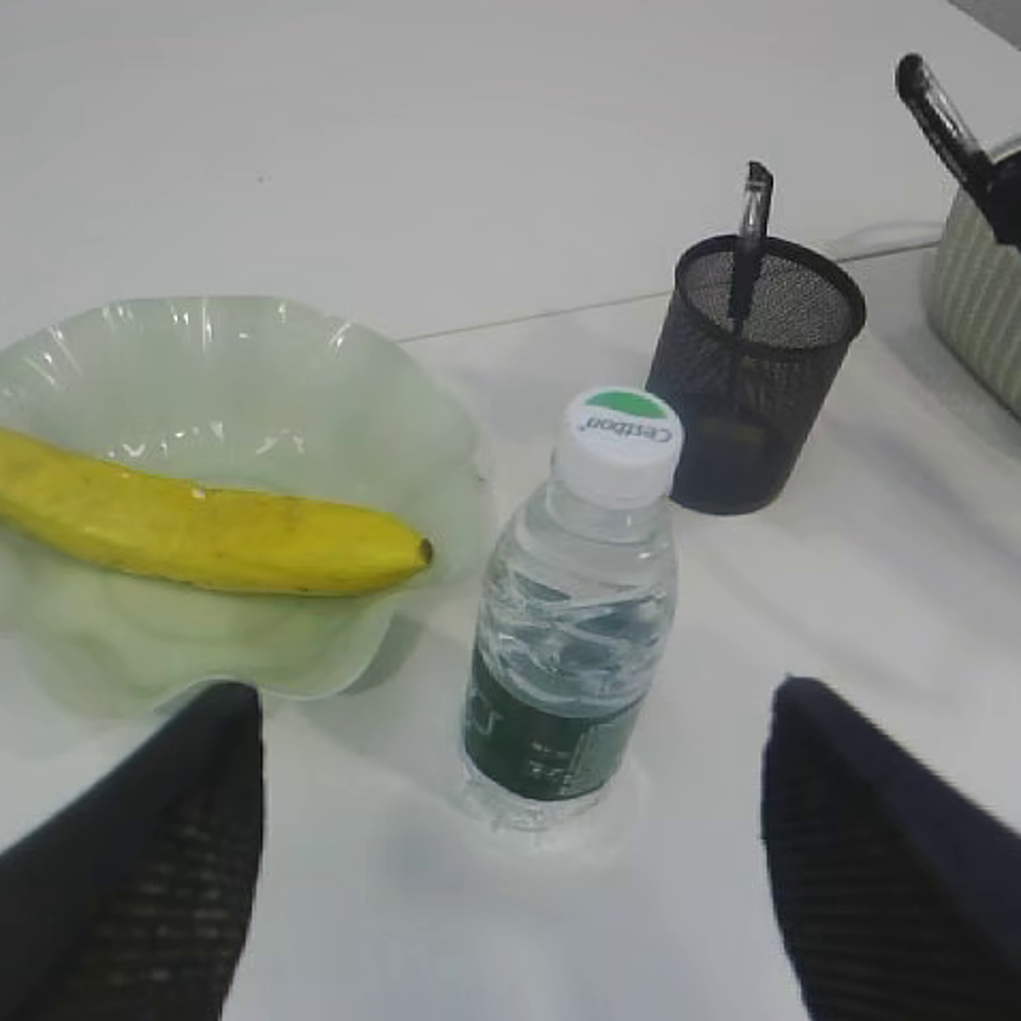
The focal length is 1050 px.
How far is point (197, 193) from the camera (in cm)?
64.2
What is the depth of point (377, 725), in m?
0.404
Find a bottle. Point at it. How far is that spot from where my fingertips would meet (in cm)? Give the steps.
Where the fingertips would meet: pixel (517, 755), depth ~ 12.0 cm
Bottle: pixel (575, 639), depth ~ 30.0 cm
Ahead = object depth - fingertip depth = 30.0 - 12.0 = 18.0 cm
Right of the fingertips ~ 2.0 cm
Down from the fingertips ~ 1.4 cm
Distance = sqrt(ahead**2 + right**2 + down**2) = sqrt(18.0**2 + 2.0**2 + 1.4**2) = 18.2 cm
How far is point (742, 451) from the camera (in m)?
0.475
